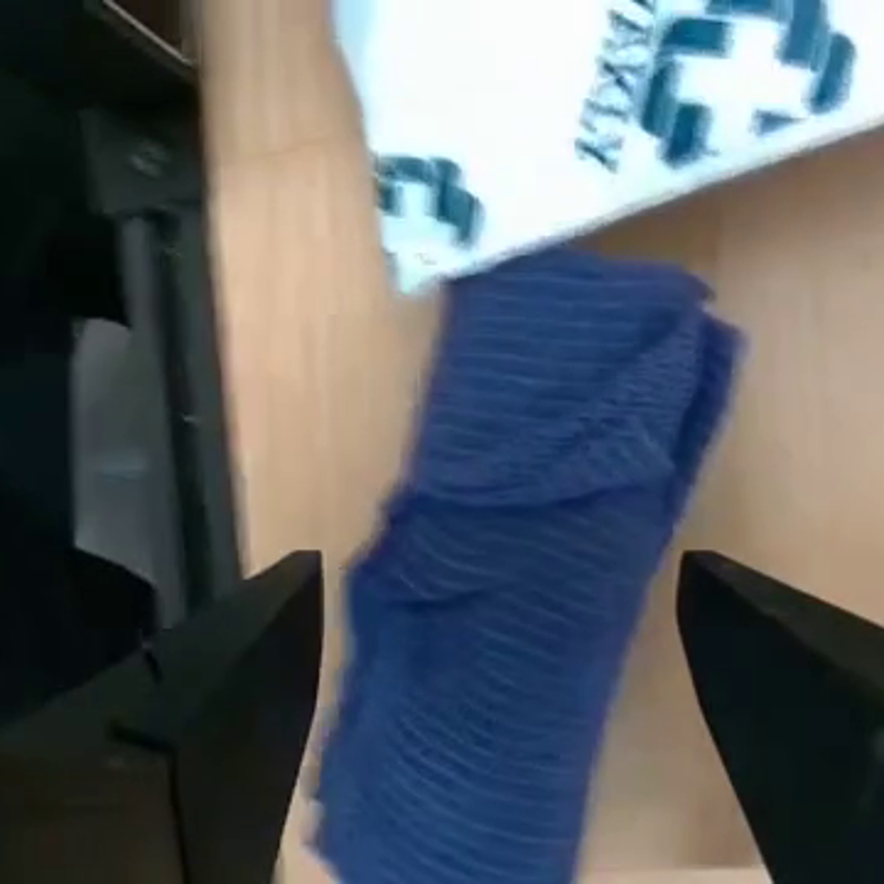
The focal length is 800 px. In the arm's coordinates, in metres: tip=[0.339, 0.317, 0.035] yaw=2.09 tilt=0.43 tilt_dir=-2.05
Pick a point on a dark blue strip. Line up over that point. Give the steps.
Dark blue strip: at (529, 566)
Going straight down, the gripper lands at: (497, 582)
Error right in the image: about 0.004 m
Error up in the image: about 0.002 m
Image right, in the arm's axes = (cos(yaw), sin(yaw)) = (cos(2.09), sin(2.09)) = (-0.496, 0.868)
Image up, in the arm's axes = (-sin(yaw), cos(yaw)) = (-0.868, -0.496)
Move = error right * image right + error up * image up = 0.004 * (-0.496, 0.868) + 0.002 * (-0.868, -0.496) = (-0.004, 0.002) m
Goal = tip + move = (0.339, 0.317) + (-0.004, 0.002) = (0.335, 0.319) m
Length of the move = sqrt((-0.004)^2 + 0.002^2) = 0.004 m
Lined up already (within 0.02 m)? 0.004 < 0.02, so yes
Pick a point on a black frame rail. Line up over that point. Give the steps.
Black frame rail: at (163, 345)
Going straight down, the gripper lands at: (497, 582)
Error right in the image: about -0.070 m
Error up in the image: about 0.038 m
Image right, in the arm's axes = (cos(yaw), sin(yaw)) = (cos(2.09), sin(2.09)) = (-0.496, 0.868)
Image up, in the arm's axes = (-sin(yaw), cos(yaw)) = (-0.868, -0.496)
Move = error right * image right + error up * image up = -0.070 * (-0.496, 0.868) + 0.038 * (-0.868, -0.496) = (0.002, -0.080) m
Goal = tip + move = (0.339, 0.317) + (0.002, -0.080) = (0.341, 0.237) m
Length of the move = sqrt(0.002^2 + (-0.080)^2) = 0.080 m
Lined up already (within 0.02 m)? 0.080 >= 0.02, so no
